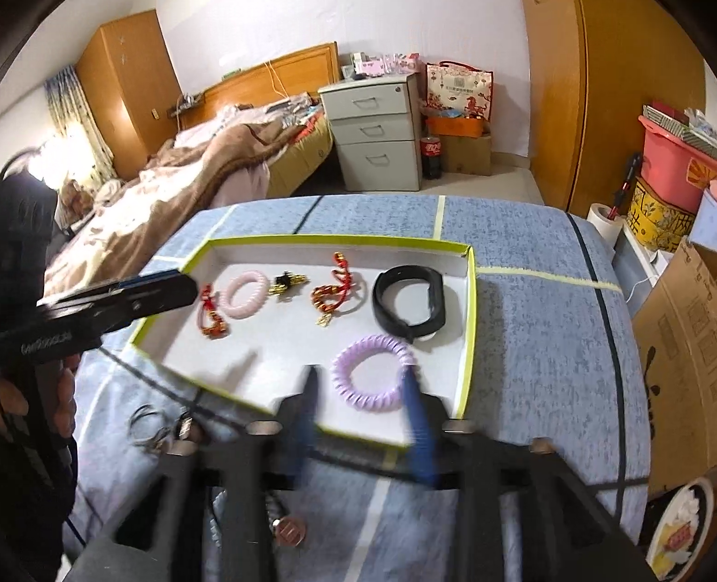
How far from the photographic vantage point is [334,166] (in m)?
1.483

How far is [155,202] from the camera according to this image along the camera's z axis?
0.718 m

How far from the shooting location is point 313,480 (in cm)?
13.8

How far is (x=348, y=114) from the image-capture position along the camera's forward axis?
109.9cm

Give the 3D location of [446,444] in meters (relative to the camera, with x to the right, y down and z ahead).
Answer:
(0.027, 0.046, 0.073)

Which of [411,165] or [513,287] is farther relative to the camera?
[411,165]

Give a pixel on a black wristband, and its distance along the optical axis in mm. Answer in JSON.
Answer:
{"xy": [410, 303], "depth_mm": 215}

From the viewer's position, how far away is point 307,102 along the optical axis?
4.288 ft

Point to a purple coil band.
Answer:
[373,372]

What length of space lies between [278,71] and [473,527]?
197.5 cm

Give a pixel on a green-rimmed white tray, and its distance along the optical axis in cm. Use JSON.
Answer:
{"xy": [472, 317], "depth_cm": 16.2}

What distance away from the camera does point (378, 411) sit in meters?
0.162

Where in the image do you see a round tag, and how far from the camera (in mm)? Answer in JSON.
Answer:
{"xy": [290, 530], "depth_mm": 110}

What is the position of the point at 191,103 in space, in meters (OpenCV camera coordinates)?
(-1.283, -1.469, 1.535)

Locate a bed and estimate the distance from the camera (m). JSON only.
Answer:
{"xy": [186, 188], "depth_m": 0.772}

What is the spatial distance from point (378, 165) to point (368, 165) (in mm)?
50

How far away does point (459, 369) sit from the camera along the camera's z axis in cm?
16.9

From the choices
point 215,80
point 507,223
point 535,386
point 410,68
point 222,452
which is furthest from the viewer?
point 215,80

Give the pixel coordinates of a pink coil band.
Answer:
(244, 294)

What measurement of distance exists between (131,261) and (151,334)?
466 mm

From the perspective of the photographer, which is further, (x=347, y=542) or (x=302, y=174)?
(x=302, y=174)

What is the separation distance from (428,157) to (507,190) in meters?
0.436

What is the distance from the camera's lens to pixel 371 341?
0.191m
